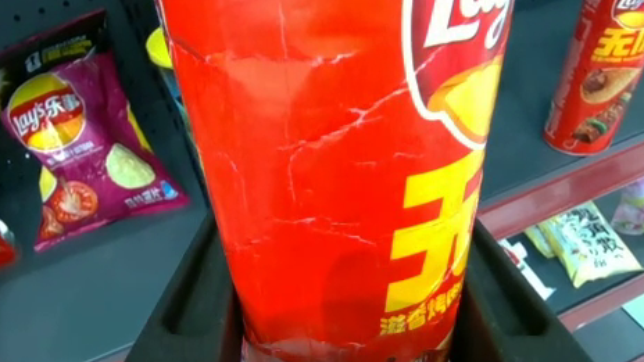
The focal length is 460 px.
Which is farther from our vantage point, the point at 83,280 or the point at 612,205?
the point at 612,205

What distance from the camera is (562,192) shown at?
0.47 metres

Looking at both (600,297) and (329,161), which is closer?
(329,161)

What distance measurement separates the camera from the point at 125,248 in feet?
1.56

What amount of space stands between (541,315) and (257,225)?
55 mm

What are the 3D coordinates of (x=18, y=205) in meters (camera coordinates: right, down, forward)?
(-0.369, 0.030, 0.539)

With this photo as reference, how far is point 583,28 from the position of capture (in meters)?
0.43

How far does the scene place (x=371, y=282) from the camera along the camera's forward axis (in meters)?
0.08

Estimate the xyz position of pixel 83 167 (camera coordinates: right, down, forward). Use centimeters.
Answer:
(-24.1, -1.4, 45.4)

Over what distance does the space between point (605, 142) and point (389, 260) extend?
19.36 inches

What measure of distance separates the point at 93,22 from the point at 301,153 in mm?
514

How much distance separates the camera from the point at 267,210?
0.234 feet

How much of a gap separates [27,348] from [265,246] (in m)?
0.44

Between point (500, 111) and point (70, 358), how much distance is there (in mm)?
518

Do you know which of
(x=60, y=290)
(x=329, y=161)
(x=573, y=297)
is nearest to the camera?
(x=329, y=161)

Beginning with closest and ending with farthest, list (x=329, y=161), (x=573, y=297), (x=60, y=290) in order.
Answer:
(x=329, y=161) → (x=60, y=290) → (x=573, y=297)

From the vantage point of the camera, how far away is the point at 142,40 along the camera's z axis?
0.53 meters

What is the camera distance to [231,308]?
8.7 centimetres

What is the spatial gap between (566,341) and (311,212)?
0.165 feet

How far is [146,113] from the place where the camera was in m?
0.58

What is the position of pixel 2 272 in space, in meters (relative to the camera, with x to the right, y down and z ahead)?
(-0.346, 0.099, 0.472)

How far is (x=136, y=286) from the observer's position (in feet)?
1.42

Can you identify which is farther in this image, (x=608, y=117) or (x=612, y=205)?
(x=612, y=205)
